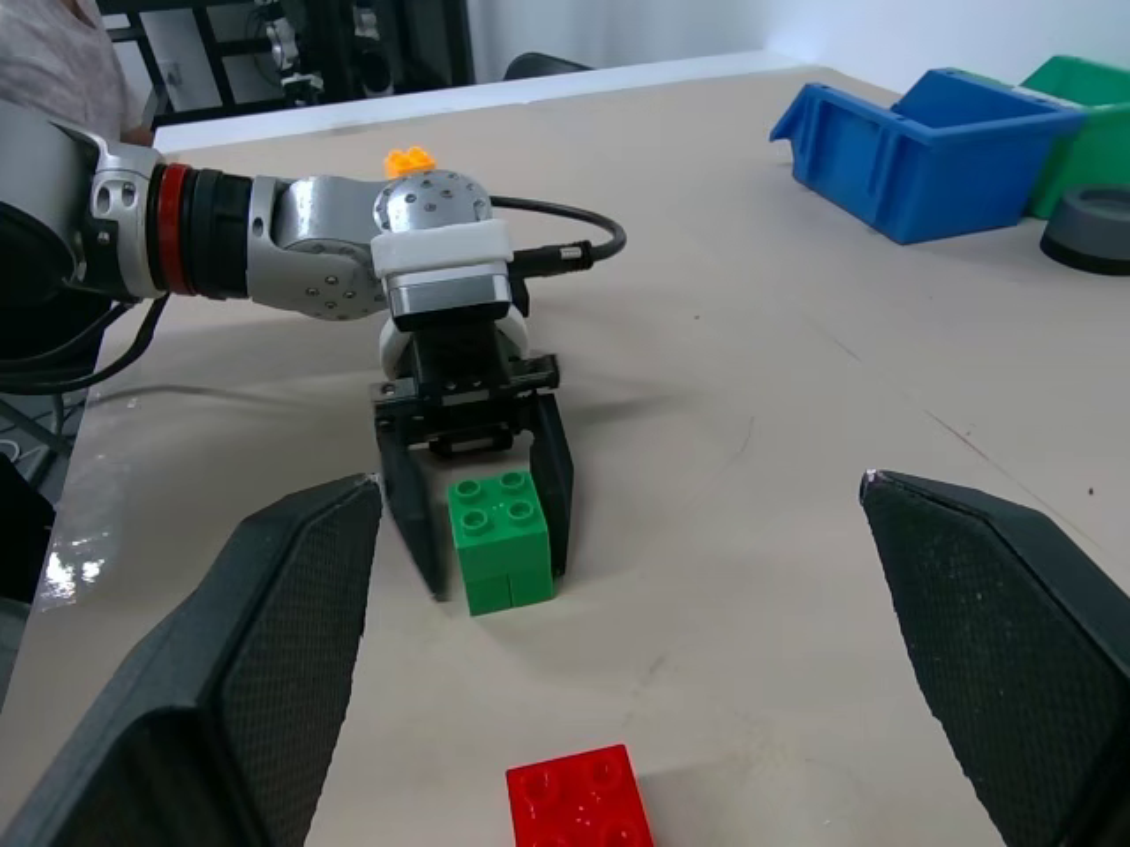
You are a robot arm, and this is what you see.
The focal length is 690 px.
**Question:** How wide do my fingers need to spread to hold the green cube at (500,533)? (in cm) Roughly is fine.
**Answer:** roughly 3 centimetres

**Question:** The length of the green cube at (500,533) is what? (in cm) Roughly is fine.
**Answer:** roughly 5 centimetres

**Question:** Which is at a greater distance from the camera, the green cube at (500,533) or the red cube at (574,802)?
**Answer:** the green cube

